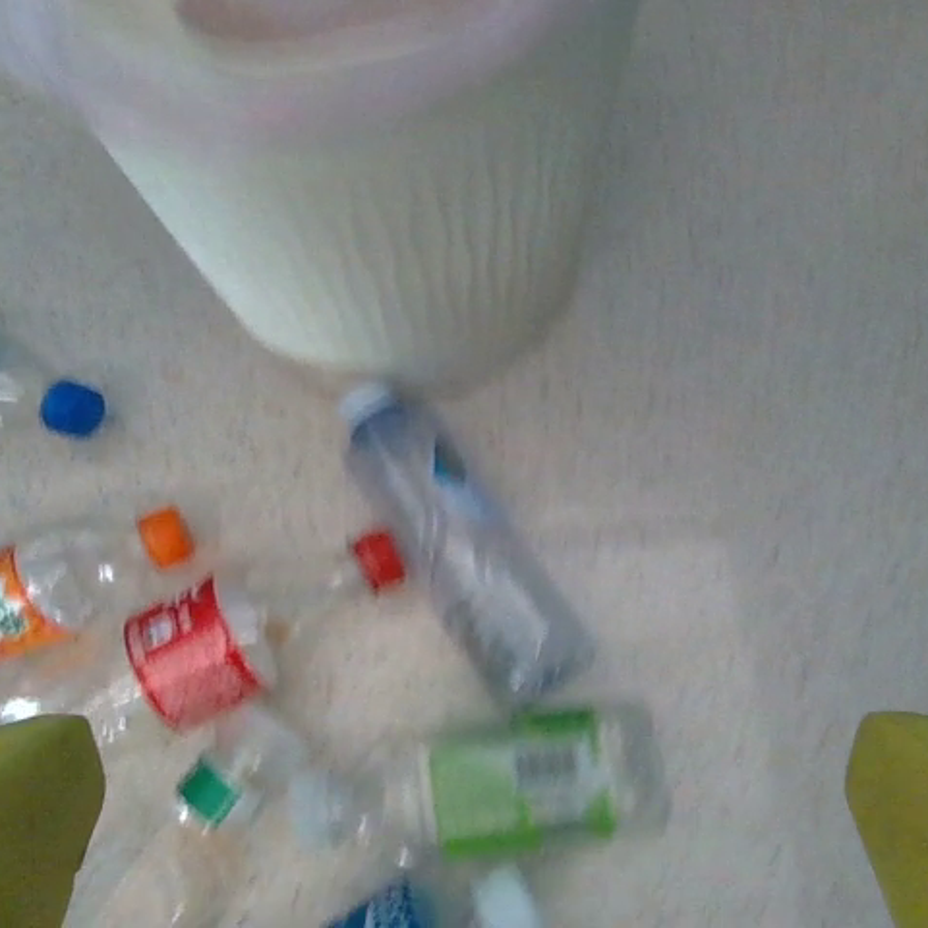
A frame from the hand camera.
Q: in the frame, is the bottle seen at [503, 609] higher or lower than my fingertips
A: Higher
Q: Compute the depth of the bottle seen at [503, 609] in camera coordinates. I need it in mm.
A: 337 mm
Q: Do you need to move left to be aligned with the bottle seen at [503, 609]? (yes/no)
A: No
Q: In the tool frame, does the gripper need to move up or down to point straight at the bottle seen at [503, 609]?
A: Down
